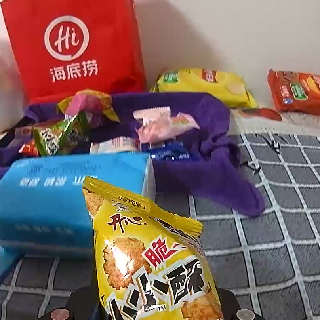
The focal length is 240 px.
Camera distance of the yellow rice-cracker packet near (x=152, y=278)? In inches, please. 2.8 inches
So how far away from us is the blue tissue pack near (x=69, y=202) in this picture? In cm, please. 17.4 centimetres
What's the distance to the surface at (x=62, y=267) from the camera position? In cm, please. 18.8 centimetres
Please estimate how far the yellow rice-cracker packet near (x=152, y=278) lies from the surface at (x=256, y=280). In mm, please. 137 millimetres
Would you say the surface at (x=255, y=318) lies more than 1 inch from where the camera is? yep
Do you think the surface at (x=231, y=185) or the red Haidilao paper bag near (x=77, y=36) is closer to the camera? the surface at (x=231, y=185)
